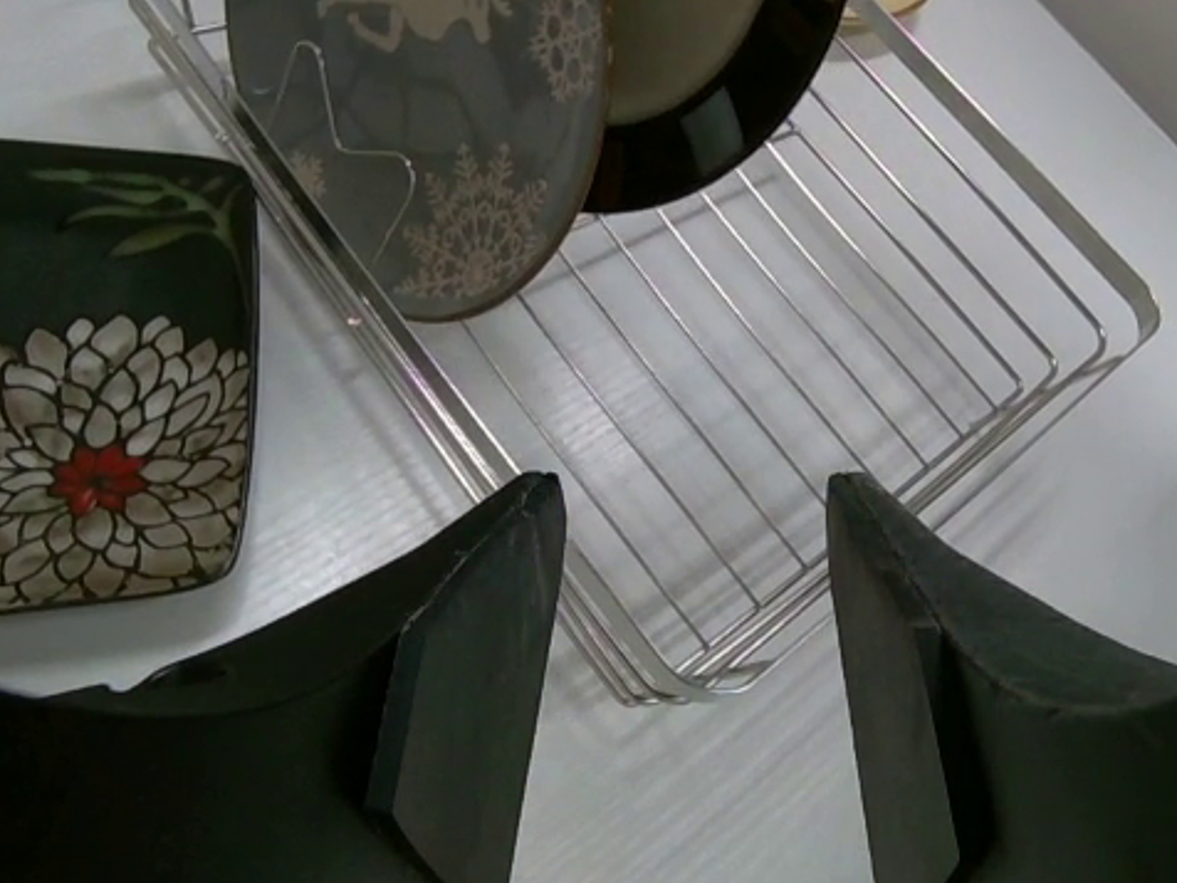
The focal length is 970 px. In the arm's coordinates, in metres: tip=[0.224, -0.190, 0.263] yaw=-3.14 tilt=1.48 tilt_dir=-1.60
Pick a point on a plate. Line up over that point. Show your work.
Plate: at (92, 270)
Going straight down, the gripper lands at: (482, 792)
Error right in the image ≈ -0.182 m
Error up in the image ≈ 0.180 m
Image right, in the arm's axes = (cos(yaw), sin(yaw)) = (cos(-3.14), sin(-3.14)) = (-1.000, -0.002)
Image up, in the arm's axes = (-sin(yaw), cos(yaw)) = (0.002, -1.000)
Move = error right * image right + error up * image up = -0.182 * (-1.000, -0.002) + 0.180 * (0.002, -1.000) = (0.182, -0.180) m
New position = tip + move = (0.224, -0.190) + (0.182, -0.180) = (0.406, -0.370) m
Distance to move = sqrt(0.182^2 + (-0.180)^2) = 0.256 m
Already lined up (within 0.02 m)? 0.256 >= 0.02, so no
